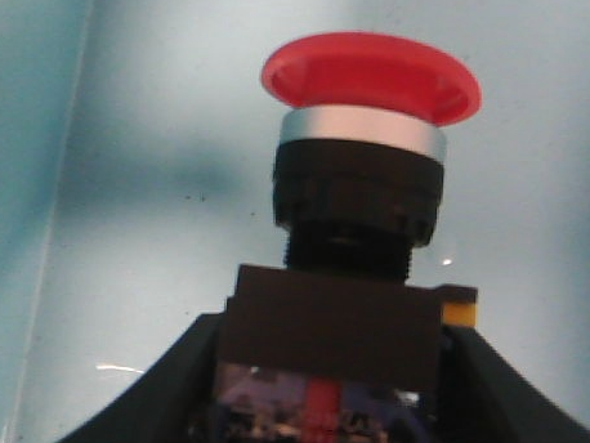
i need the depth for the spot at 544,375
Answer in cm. approx. 20.7 cm
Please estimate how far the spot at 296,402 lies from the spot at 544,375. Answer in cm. approx. 14.1 cm
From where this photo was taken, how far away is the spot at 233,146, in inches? approx. 7.9 in
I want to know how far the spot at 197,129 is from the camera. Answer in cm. approx. 19.9 cm
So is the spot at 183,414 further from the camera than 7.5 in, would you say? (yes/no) no
